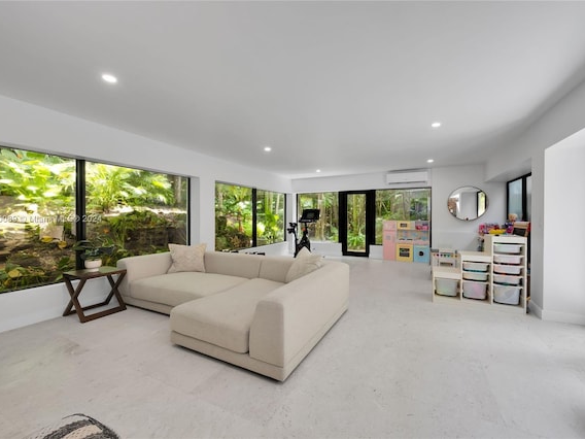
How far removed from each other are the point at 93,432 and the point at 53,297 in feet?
10.1

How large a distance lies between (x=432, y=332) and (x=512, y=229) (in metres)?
2.54

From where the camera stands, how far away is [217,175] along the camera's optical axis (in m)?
5.14

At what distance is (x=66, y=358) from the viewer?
2130 mm

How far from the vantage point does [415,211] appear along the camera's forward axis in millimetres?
6507

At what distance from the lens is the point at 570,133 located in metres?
2.29

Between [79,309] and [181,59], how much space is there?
9.39 ft

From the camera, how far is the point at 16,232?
9.35 feet

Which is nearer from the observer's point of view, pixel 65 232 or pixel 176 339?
pixel 176 339

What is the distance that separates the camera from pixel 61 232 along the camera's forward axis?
3185mm

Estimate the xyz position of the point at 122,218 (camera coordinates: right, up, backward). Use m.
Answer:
(-2.59, 0.01, -3.82)

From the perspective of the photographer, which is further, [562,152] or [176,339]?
[562,152]

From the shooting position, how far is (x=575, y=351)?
206cm

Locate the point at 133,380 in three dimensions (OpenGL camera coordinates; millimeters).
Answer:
(-1158, -1177, -1828)

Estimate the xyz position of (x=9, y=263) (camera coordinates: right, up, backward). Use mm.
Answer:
(-3112, -482, -2803)

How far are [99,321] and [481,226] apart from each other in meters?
6.96

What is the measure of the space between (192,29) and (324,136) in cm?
236

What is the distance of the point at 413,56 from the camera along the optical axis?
180 cm

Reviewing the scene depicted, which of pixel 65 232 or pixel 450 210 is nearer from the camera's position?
pixel 65 232

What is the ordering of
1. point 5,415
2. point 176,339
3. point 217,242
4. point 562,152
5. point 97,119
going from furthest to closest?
point 217,242 > point 97,119 > point 562,152 > point 176,339 > point 5,415

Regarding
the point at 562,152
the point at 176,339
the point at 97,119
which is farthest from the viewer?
the point at 97,119

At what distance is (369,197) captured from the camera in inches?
274

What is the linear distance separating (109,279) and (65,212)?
3.38ft
